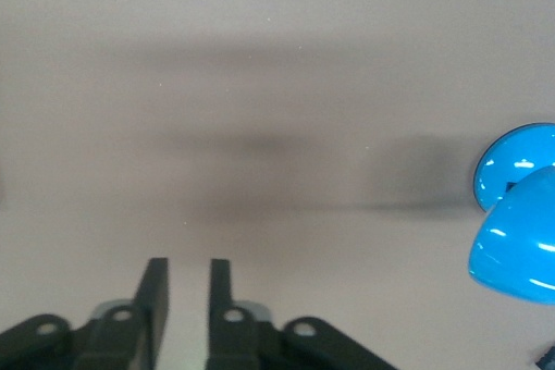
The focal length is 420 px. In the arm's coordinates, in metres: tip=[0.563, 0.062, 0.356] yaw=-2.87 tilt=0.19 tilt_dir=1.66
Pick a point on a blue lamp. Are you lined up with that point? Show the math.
Blue lamp: pixel (517, 255)
Going straight down, the gripper lands at: (217, 92)
Offset right in the picture ≈ 0.233 m
Offset up in the picture ≈ -0.080 m
Picture right, in the arm's axes = (cos(yaw), sin(yaw)) = (cos(-2.87), sin(-2.87)) = (-0.963, -0.268)
Picture up, in the arm's axes = (-sin(yaw), cos(yaw)) = (0.268, -0.963)
Move = offset right × picture right + offset up × picture up = 0.233 × (-0.963, -0.268) + (-0.080) × (0.268, -0.963) = (-0.246, 0.015) m
New position = tip + move = (0.563, 0.062) + (-0.246, 0.015) = (0.317, 0.077) m
Length of the move = √((-0.246)² + 0.015²) = 0.246 m
Lined up (within 0.02 m)? 0.246 ≥ 0.02, so no
